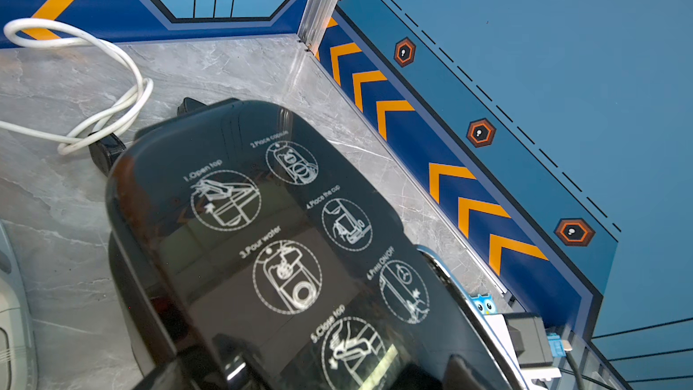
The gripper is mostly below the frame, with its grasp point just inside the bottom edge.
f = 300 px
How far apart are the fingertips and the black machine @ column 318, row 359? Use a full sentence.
Measured at the fingertips, my distance to the black machine @ column 318, row 359 is 0.5 in.
